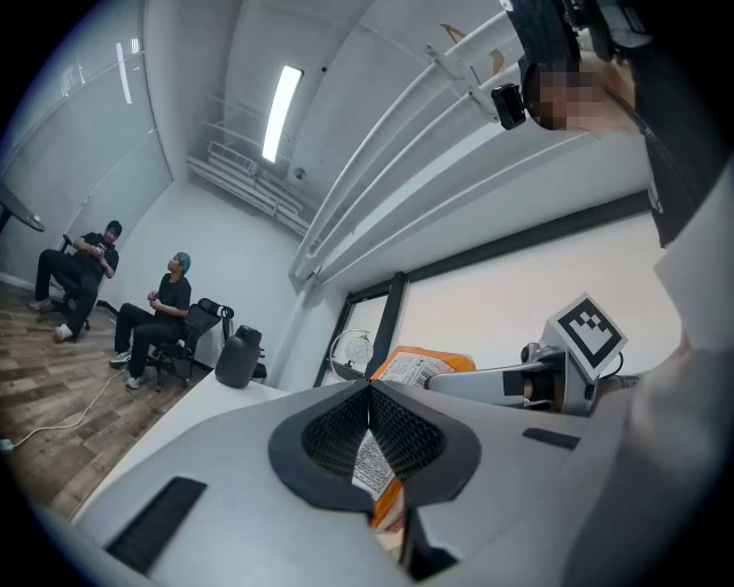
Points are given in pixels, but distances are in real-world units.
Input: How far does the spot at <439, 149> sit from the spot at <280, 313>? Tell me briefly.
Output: Somewhere around 2.943 m.
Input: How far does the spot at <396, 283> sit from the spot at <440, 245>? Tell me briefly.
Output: Somewhere around 0.496 m.
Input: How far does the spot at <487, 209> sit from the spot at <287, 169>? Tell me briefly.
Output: Somewhere around 3.033 m.
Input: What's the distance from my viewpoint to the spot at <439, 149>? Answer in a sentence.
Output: I'd say 0.667 m.
